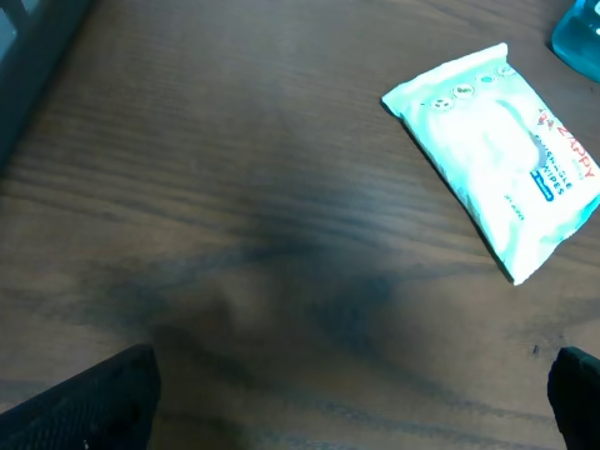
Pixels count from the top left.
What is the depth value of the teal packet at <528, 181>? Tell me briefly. Its depth is about 204 millimeters.
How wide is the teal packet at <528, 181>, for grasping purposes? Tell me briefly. About 64 millimeters.
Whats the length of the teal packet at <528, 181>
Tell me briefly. around 122 millimeters
